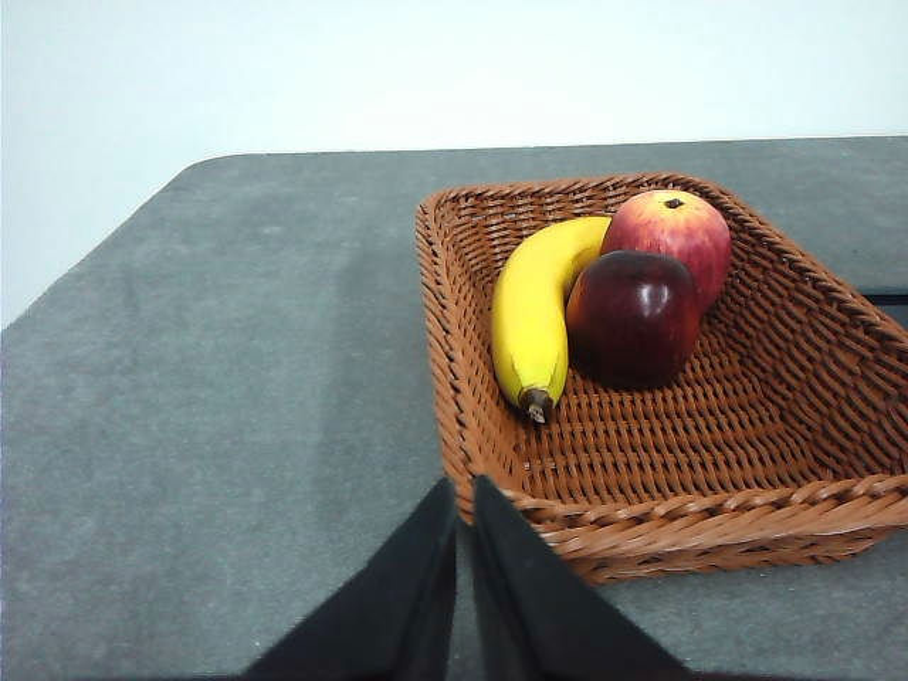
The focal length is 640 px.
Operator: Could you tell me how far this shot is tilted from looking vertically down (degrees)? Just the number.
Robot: 57
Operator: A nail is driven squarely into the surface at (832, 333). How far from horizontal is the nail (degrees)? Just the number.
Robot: 22
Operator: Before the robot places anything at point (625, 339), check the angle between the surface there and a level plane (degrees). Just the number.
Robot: 80
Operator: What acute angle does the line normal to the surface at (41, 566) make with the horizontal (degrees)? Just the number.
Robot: 90
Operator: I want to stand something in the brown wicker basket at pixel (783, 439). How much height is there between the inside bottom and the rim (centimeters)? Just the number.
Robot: 5.5
